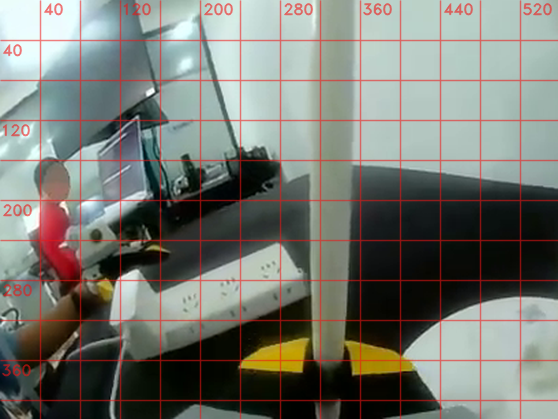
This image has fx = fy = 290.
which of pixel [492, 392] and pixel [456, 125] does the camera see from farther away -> Pixel [456, 125].
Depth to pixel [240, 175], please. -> 151.0 centimetres.
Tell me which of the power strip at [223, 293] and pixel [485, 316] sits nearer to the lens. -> Pixel [485, 316].
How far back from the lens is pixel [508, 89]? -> 29.1 centimetres.
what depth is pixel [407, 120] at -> 53.7 centimetres.
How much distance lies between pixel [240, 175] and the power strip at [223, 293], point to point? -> 127.3 centimetres.
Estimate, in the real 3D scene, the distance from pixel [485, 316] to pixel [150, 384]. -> 27.4 centimetres.
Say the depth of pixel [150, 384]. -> 20.9 centimetres.
